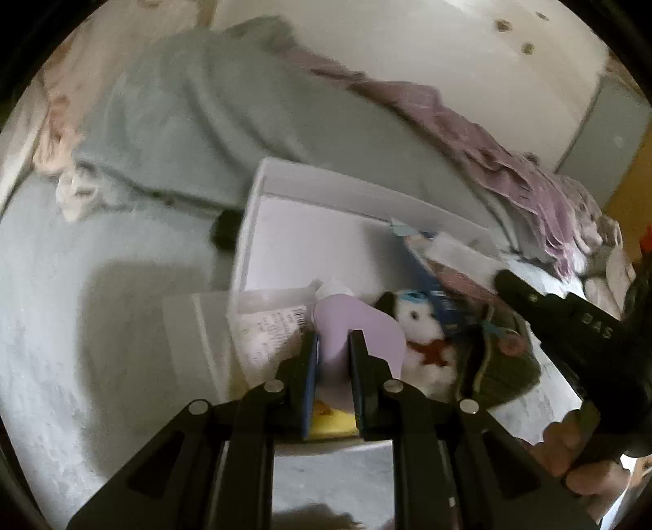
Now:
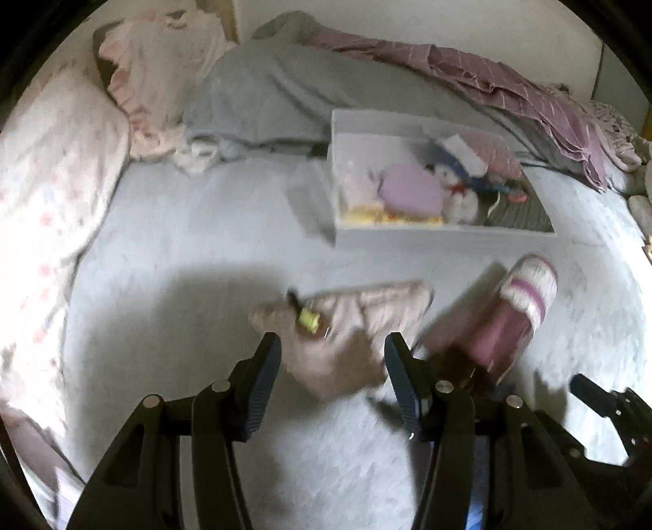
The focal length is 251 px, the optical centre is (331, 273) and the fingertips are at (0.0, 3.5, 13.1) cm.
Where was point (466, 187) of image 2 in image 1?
[447, 345]
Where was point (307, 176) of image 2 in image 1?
[198, 268]
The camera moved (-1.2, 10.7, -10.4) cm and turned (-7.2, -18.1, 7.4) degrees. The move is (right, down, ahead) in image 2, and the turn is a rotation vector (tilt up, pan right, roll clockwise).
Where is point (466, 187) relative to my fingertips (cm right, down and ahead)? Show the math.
In image 1: (447, 345)
Lens distortion: too large to triangulate
Depth ≈ 23.1 cm
Right of the camera ≈ 14.6 cm
Down from the camera ≈ -9.3 cm
Offset = (right, down, depth) - fingertips = (14.6, -9.3, 23.1) - (0.0, 3.5, 13.1) = (14.6, -12.8, 10.0) cm
Would closing now pinch that exact spot? no
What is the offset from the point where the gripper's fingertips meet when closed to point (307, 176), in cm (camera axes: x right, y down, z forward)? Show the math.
In image 1: (198, 268)
Lens distortion: too large to triangulate
Depth ≈ 30.3 cm
Right of the camera ≈ -3.1 cm
Down from the camera ≈ -12.4 cm
Offset = (right, down, depth) - fingertips = (-3.1, -12.4, 30.3) - (0.0, 3.5, 13.1) = (-3.1, -15.9, 17.2) cm
Would closing now pinch that exact spot? no
